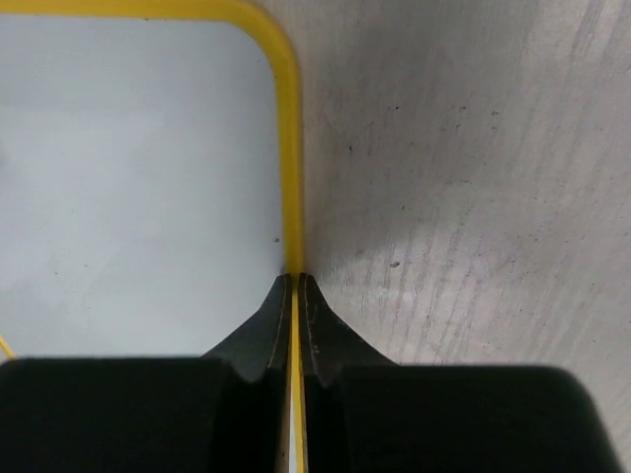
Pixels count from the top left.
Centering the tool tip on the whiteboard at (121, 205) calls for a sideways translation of 6.8cm left.
